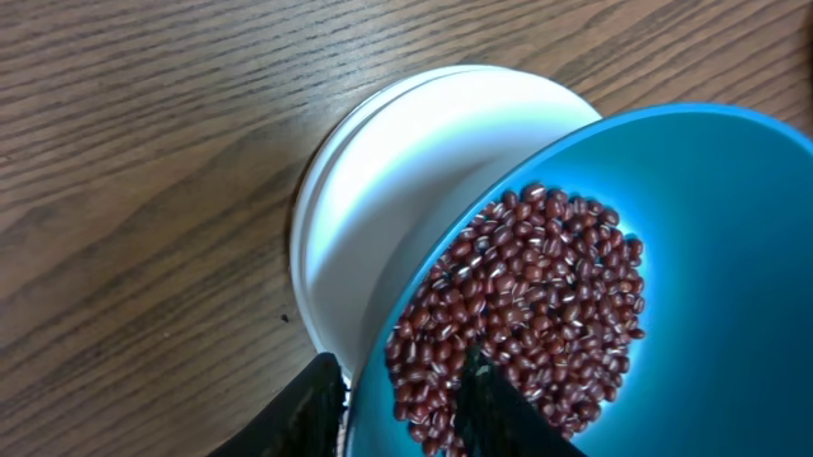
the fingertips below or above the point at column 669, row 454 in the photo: above
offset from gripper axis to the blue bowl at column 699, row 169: 88 millimetres right / 34 millimetres up
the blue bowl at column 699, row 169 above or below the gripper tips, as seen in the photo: above
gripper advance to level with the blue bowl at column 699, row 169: 47 millimetres
